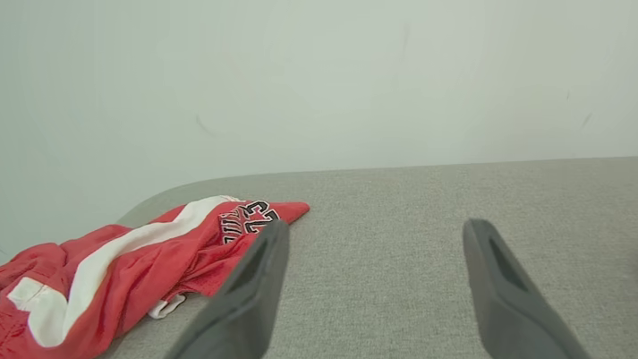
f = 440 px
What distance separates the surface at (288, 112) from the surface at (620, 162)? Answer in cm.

44.3cm.

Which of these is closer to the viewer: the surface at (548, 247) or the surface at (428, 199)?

The surface at (548, 247).

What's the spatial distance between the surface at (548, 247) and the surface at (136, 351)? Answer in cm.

29.7cm.

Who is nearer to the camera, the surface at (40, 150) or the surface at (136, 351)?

The surface at (136, 351).

